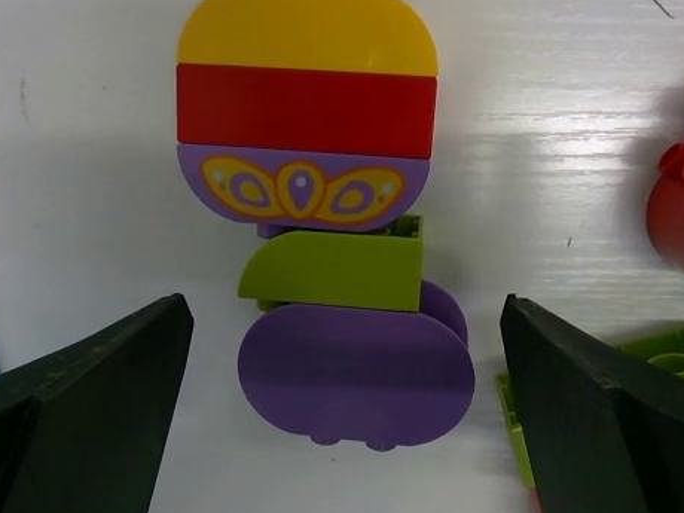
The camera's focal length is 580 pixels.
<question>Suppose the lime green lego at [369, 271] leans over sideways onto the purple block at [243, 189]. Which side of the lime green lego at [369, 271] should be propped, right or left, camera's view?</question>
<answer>left</answer>
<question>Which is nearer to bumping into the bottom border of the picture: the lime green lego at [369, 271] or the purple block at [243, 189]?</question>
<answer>the lime green lego</answer>
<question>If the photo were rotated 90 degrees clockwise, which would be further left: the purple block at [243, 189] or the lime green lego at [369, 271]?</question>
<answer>the lime green lego</answer>
